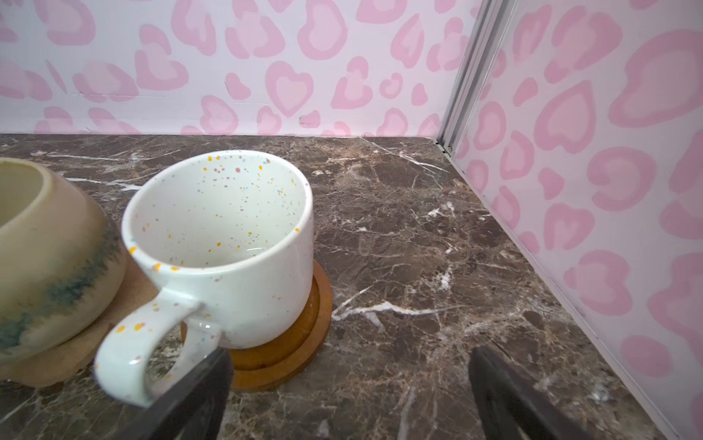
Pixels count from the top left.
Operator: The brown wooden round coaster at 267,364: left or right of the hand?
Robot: left
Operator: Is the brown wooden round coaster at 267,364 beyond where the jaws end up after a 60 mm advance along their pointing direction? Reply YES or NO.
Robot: NO
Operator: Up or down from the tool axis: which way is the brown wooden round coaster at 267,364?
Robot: down
